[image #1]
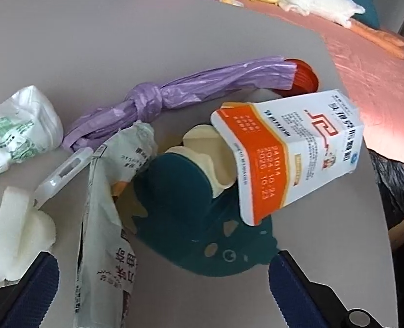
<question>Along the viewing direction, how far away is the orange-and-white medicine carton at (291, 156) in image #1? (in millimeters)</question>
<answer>157mm.</answer>
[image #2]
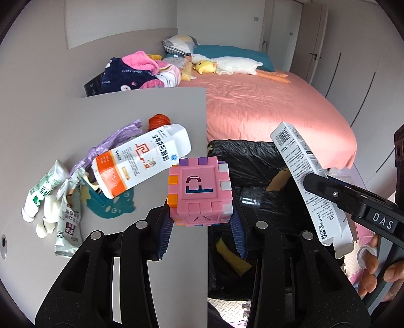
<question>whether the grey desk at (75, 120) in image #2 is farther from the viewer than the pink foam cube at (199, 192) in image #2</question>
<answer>Yes.</answer>
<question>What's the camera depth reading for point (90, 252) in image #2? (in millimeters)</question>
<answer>49mm.</answer>
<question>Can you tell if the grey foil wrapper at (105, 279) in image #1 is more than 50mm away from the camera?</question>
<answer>Yes.</answer>
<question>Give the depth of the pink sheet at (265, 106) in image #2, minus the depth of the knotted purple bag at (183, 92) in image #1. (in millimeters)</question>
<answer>790mm.</answer>
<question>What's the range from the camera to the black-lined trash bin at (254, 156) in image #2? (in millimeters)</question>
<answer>434mm.</answer>
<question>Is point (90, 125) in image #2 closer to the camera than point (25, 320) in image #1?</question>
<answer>No.</answer>
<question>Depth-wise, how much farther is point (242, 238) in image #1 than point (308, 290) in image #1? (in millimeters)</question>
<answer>87mm.</answer>
